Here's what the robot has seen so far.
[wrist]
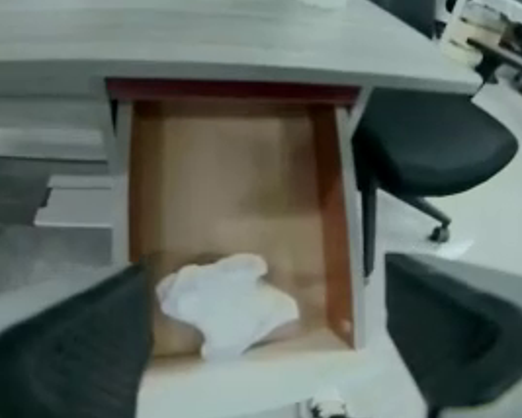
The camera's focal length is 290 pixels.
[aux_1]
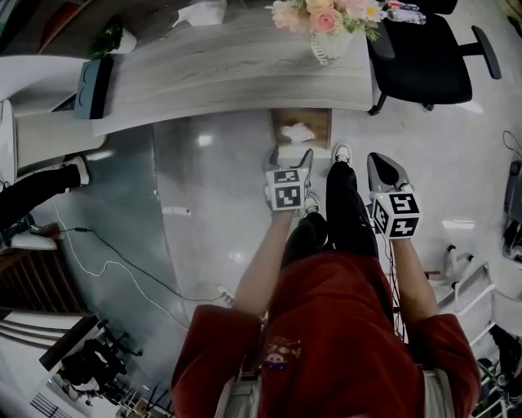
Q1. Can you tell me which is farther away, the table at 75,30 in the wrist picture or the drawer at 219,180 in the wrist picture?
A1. the drawer

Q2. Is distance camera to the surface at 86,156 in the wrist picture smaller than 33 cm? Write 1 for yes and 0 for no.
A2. 0

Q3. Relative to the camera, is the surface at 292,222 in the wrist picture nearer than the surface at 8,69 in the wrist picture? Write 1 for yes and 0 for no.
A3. 0

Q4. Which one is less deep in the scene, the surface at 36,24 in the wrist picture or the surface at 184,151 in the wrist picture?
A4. the surface at 36,24 in the wrist picture

